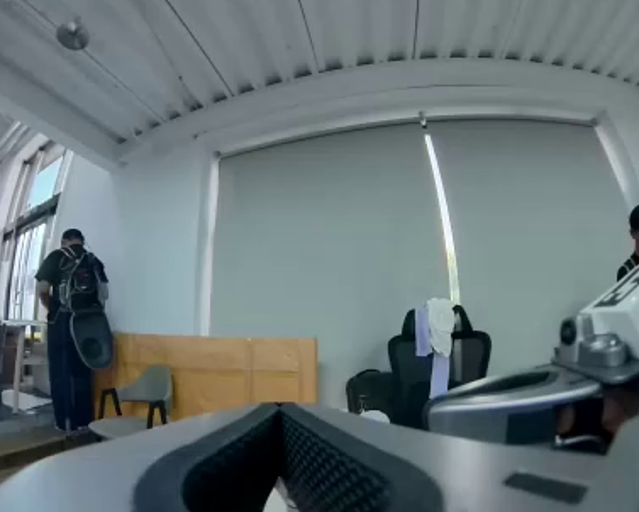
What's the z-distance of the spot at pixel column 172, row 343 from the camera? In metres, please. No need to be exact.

1.5

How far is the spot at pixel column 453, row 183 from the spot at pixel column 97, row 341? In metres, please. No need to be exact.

2.9

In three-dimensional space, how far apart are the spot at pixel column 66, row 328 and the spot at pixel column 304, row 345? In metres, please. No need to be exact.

1.8

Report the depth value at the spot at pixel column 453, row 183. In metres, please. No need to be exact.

1.8

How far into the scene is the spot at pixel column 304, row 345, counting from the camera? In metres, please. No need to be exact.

1.4

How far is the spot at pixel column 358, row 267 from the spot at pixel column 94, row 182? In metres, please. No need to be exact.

3.0

